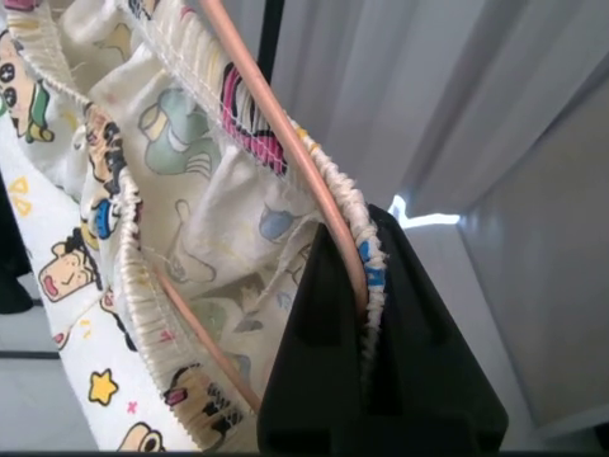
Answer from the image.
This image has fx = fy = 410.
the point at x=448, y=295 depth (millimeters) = 1468
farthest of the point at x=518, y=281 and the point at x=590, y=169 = point at x=518, y=281
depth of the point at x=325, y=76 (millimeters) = 1041
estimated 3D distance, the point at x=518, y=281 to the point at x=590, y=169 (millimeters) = 431
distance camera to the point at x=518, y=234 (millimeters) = 1374
